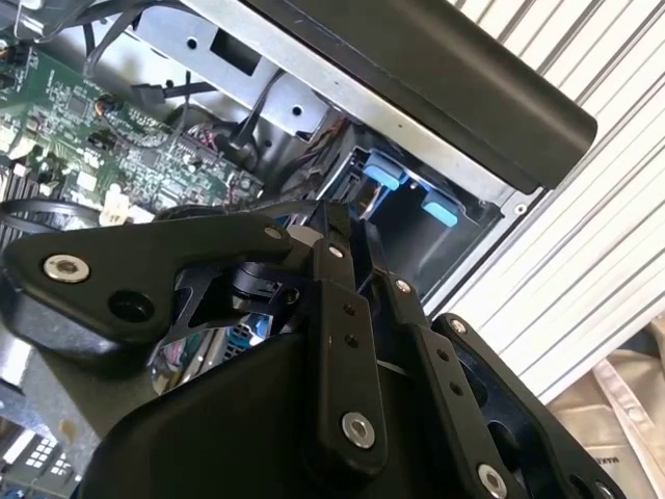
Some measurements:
Tell me which of pixel <493, 59> and pixel <656, 262> sits nearer to the lens.
=> pixel <493, 59>
Tell me which of pixel <499, 421> and pixel <456, 207> sits nearer to the lens.
=> pixel <499, 421>
Tell me which of pixel <333, 305> and pixel <116, 203> sits nearer to the lens.
=> pixel <333, 305>
Find the distance between pixel <280, 161> and the camera.
=> ~12.7 in
What is the direct line distance between pixel <116, 203> and pixel <456, 207>?
=> ~6.5 in
